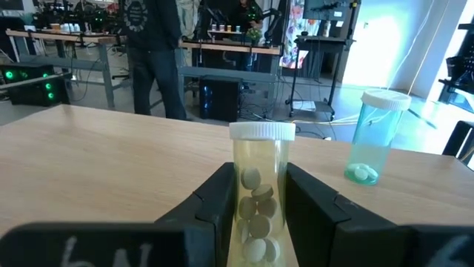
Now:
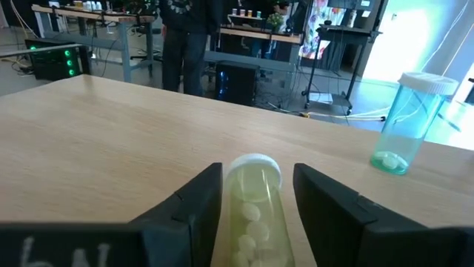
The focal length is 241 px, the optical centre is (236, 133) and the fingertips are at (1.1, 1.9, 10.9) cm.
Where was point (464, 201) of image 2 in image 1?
[428, 205]
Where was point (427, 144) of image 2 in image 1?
[394, 151]
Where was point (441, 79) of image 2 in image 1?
[397, 96]
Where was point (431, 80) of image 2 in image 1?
[388, 98]
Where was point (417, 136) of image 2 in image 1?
[384, 146]
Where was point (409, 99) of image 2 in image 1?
[374, 112]
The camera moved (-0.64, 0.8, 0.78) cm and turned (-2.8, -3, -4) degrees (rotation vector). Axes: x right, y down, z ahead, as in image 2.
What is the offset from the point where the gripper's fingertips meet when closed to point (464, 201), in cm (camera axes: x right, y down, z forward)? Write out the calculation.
Same point in image 1: (428, 205)
Lens distortion: small
Corrected for the turn = (428, 205) rotated by (2.8, 3, 4) degrees = (441, 209)
Disparity in x = 441 - 464 = -23 px
Pixels from centre = 441 - 236 = 205 px
Depth = (focal length * move right - pixels from centre * move ahead) / disparity = (241 * (-0.64) - 205 * 0.78) / (-23) = (-154.24 - 159.9) / (-23) = -314.14 / (-23) = 13.7 cm
Right of the camera = (x - centre x) * depth / focal length = (464 - 236) * 13.7 / 241 = 13.0 cm
Down from the camera = (y - centre y) * depth / focal length = (201 - 133) * 13.7 / 241 = 3.9 cm
Offset = (right, down, depth) - fingertips = (13.0, 3.9, 13.7) - (1.1, 1.9, 10.9) = (11.9, 2.0, 2.8) cm
Between the fingers? no
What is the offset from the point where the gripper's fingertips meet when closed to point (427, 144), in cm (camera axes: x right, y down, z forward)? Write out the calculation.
Same point in image 1: (394, 151)
Lens distortion: small, but the shift is too small to rely on once the turn is undone
Estimated depth ~ 20.5 cm
Right of the camera ~ 16.5 cm
Down from the camera ~ 0.9 cm
Offset = (right, down, depth) - fingertips = (16.5, 0.9, 20.5) - (1.1, 1.9, 10.9) = (15.4, -1.0, 9.6) cm
Between the fingers? no
